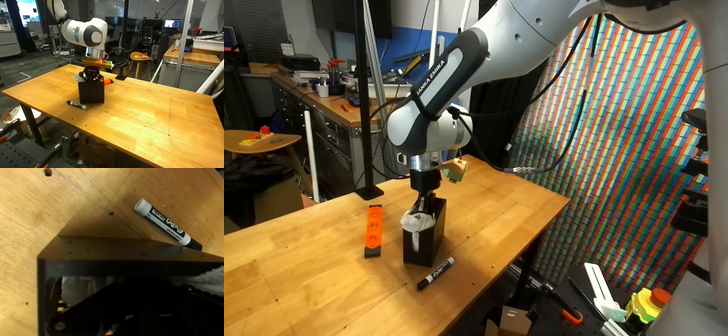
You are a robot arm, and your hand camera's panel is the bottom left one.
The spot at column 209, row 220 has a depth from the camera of 0.264 m.
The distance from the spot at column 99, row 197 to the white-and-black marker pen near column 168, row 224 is 0.098 m.
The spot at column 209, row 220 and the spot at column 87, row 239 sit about 0.195 m from each other.
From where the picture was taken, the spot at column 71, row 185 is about 0.211 m away.
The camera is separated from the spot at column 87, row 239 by 0.190 m.
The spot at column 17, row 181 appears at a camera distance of 0.197 m.
